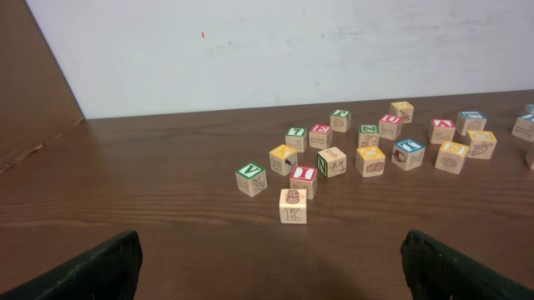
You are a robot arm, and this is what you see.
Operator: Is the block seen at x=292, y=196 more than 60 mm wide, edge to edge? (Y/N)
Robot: N
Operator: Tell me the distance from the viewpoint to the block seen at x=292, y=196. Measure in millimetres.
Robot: 314 mm
